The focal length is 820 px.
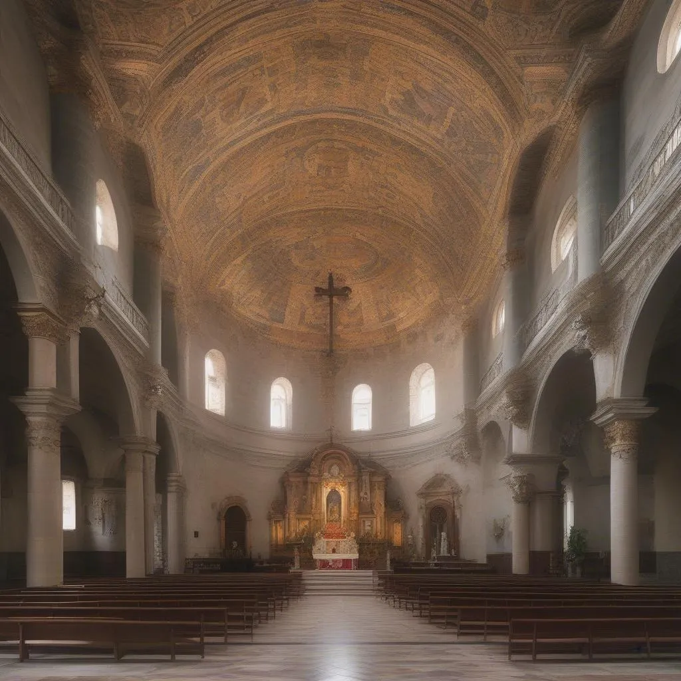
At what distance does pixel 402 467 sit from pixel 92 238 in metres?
24.9

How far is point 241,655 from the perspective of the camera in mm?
12031

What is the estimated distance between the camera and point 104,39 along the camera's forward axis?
22.3 meters

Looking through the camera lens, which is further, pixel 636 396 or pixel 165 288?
pixel 165 288

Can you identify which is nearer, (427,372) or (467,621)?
(467,621)

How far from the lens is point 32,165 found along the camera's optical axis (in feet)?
57.7

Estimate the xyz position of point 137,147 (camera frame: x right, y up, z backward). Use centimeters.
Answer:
(-645, 613, -2592)

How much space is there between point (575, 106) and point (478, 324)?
15.2 m

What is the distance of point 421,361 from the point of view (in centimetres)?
4275

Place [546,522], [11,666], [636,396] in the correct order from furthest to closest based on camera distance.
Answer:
1. [546,522]
2. [636,396]
3. [11,666]

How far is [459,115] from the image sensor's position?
2831 centimetres

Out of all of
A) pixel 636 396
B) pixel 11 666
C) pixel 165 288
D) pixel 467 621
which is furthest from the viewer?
pixel 165 288

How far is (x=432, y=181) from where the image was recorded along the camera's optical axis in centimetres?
3328

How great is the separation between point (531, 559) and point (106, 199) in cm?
1800

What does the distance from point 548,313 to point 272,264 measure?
20989mm

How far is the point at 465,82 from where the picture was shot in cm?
2616

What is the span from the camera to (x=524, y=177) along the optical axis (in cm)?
2753

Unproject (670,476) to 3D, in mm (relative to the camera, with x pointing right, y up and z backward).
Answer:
(10504, -4326, -25984)

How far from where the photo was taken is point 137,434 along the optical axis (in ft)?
84.7

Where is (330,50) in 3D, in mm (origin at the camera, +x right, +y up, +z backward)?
(-330, 9906, -27938)

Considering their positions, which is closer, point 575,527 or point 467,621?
point 467,621

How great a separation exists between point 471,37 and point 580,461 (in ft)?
52.1

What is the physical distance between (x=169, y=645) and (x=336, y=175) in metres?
27.8
